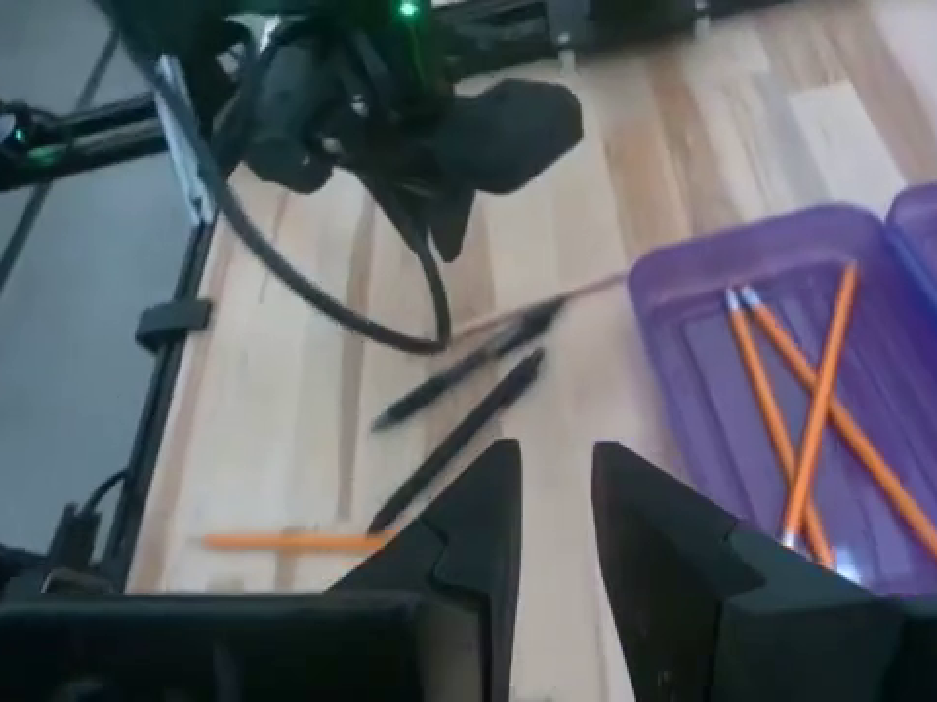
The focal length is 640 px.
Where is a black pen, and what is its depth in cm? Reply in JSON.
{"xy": [514, 387], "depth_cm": 37.4}
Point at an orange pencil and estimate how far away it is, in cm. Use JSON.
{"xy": [764, 396], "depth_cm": 33.5}
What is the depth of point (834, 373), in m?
0.331
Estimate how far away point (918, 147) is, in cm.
39.9
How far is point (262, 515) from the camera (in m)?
0.375
